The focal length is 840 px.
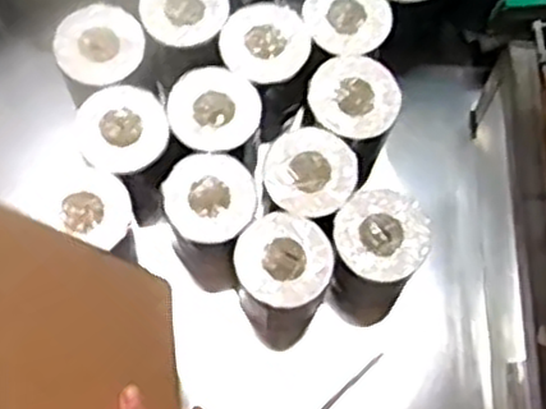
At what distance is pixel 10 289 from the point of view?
1.735 ft

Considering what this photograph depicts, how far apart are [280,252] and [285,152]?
0.102m

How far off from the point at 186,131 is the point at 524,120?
1.080 feet

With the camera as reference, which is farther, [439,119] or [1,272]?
[439,119]

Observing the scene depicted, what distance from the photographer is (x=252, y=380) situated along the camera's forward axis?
0.868 m

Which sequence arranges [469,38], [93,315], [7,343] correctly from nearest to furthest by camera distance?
1. [7,343]
2. [93,315]
3. [469,38]

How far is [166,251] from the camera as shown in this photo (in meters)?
0.915

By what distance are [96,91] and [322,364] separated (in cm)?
36.6

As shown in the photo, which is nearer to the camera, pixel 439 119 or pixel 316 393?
pixel 316 393

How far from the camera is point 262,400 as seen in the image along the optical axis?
0.860 metres

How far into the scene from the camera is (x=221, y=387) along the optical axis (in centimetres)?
86.5

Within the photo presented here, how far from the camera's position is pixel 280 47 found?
34.23 inches

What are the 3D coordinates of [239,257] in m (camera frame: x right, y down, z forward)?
(-0.032, 0.051, 0.801)

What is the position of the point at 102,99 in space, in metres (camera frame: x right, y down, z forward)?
(-0.172, -0.106, 0.846)

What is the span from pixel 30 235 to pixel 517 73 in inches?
19.45

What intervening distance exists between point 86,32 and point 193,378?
1.239 feet

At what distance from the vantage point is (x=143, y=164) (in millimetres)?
824

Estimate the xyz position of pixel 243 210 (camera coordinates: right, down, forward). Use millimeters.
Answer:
(-29, 6, 816)

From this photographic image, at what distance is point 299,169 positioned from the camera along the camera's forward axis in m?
0.827

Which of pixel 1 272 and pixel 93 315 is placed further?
pixel 93 315

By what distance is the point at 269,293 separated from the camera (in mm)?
787

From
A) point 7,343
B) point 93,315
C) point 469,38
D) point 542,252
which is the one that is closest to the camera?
point 7,343

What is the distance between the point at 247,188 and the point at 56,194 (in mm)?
186
